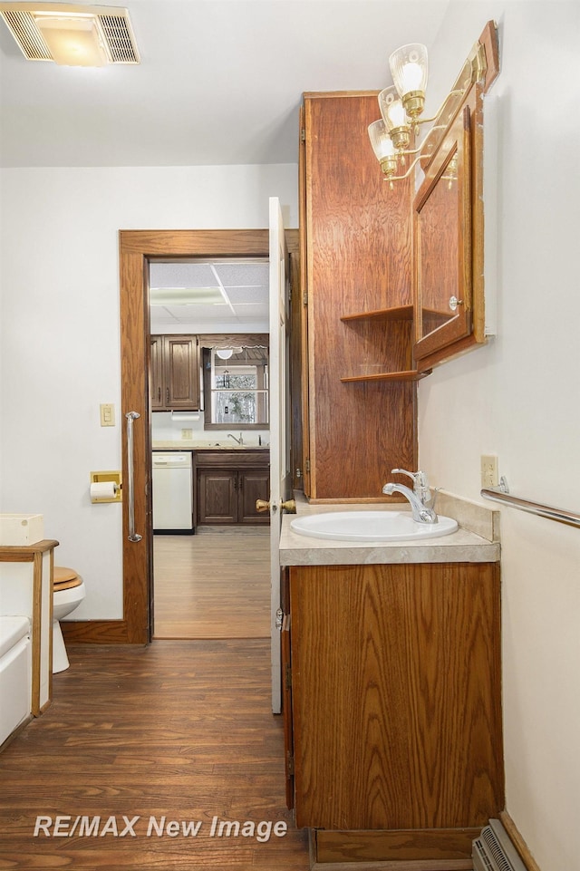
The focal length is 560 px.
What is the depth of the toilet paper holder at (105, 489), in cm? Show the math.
Edge pixels: (106, 471), (106, 503)
True size ≈ 16.6 cm
Size in the image = 503 - 471 = 32 px
Depth = focal length × true size / size in the image = 560 × 16.6 / 32 = 290.5 cm
